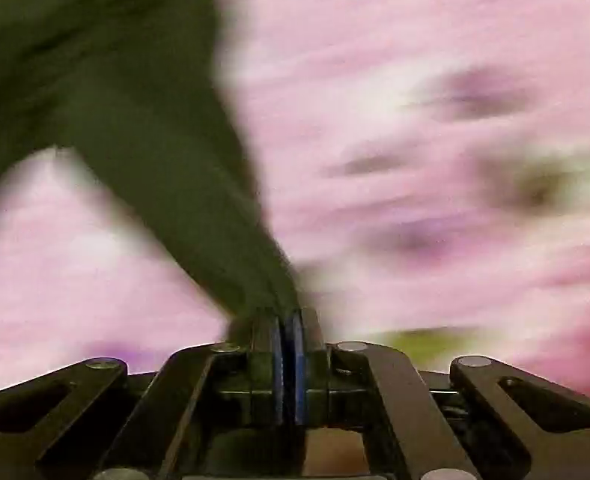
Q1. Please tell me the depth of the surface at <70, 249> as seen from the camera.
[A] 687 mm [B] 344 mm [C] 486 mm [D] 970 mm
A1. B

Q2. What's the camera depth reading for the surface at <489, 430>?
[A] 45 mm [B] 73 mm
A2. B

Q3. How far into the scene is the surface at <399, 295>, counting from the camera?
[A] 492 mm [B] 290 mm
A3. B

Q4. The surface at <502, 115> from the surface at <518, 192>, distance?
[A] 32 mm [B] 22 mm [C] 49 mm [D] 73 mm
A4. C

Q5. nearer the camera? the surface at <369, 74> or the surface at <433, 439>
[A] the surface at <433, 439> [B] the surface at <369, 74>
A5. A

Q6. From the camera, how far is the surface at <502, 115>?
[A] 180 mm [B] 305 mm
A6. B

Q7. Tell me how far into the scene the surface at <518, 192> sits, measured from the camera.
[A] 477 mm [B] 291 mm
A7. B

